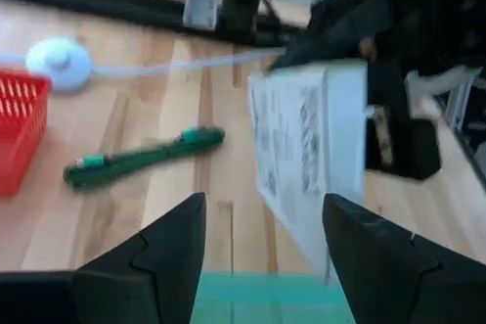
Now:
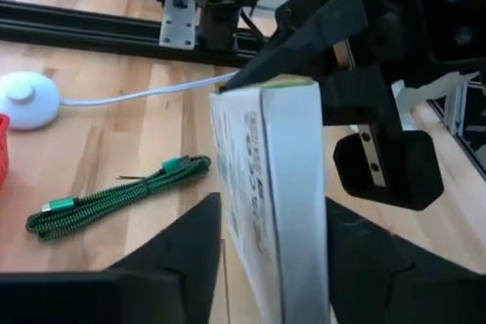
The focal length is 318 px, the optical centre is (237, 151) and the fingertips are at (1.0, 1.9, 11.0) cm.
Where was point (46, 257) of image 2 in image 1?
[79, 204]
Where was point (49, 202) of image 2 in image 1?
[82, 157]
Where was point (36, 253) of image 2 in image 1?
[71, 199]
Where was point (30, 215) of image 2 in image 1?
[66, 167]
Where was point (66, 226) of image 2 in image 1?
[96, 180]
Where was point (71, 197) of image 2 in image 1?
[101, 154]
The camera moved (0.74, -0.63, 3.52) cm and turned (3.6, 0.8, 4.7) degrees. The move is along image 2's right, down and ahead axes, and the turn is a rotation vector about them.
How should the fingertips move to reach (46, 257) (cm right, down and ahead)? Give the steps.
Match in image 1: (79, 204)
Lens distortion: small
Corrected for the turn = (79, 204) rotated by (-3.6, -0.8, -4.7) degrees = (77, 239)
Disparity in x = 77 - 46 = 31 px
Pixels from centre = 77 - 237 = -160 px
Depth = (focal length * move right - pixels from centre * move ahead) / disparity = (318 * 0.74 - (-160) * 3.52) / 31 = (235.32 - (-563.2)) / 31 = 798.52 / 31 = 25.8 cm
Right of the camera: about -15.7 cm
Down from the camera: about 8.7 cm
From the fingertips = (right, down, depth) - fingertips = (-15.7, 8.7, 25.8) - (1.0, 1.9, 11.0) = (-16.7, 6.8, 14.8) cm
Between the fingers? no
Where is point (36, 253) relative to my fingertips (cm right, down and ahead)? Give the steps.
Match in image 1: (71, 199)
Lens distortion: small
Corrected for the turn = (71, 199) rotated by (-3.6, -0.8, -4.7) degrees = (69, 234)
Disparity in x = 69 - 36 = 33 px
Pixels from centre = 69 - 237 = -168 px
Depth = (focal length * move right - pixels from centre * move ahead) / disparity = (318 * 0.74 - (-168) * 3.52) / 33 = (235.32 - (-591.36)) / 33 = 826.68 / 33 = 25.1 cm
Right of the camera: about -16.1 cm
Down from the camera: about 8.1 cm
From the fingertips = (right, down, depth) - fingertips = (-16.1, 8.1, 25.1) - (1.0, 1.9, 11.0) = (-17.1, 6.2, 14.1) cm
Between the fingers? no
